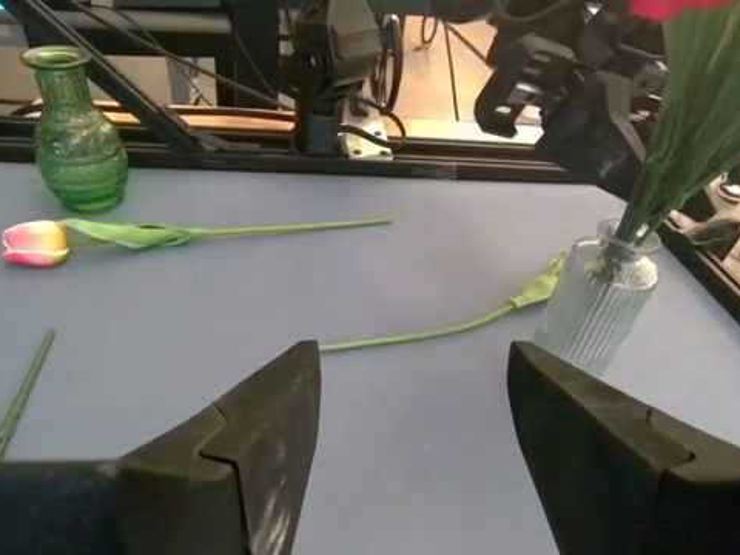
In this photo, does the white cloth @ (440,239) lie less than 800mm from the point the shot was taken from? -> Not in frame
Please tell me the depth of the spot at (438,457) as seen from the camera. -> 308mm
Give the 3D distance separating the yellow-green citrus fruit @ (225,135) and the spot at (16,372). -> Not in view
